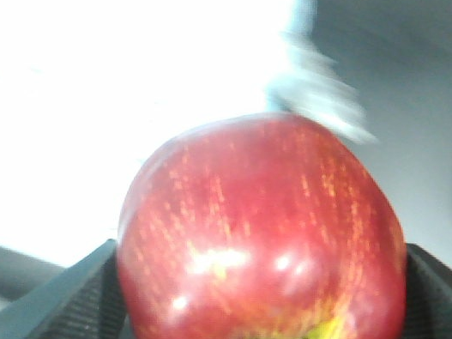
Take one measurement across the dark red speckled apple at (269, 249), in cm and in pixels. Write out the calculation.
Actual size ≈ 6.8 cm
Edges: (117, 249), (405, 249)
Apparent size = 405 − 117 = 288 px
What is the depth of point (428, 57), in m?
0.358
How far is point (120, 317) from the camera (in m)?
0.078
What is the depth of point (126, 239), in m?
0.098
